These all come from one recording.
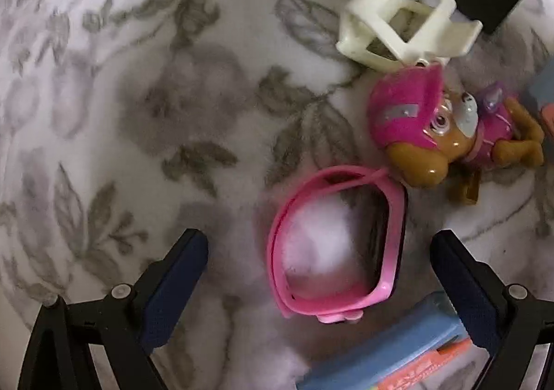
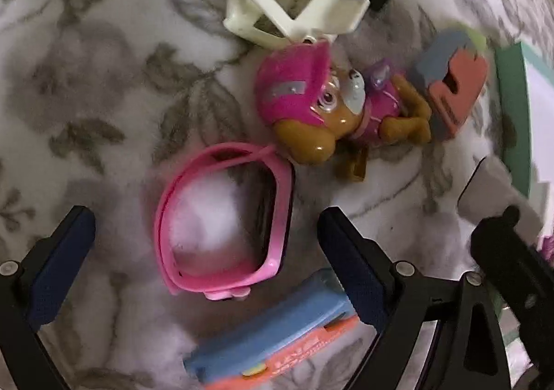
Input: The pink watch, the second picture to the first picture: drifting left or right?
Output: right
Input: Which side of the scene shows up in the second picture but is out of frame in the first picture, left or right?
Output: right
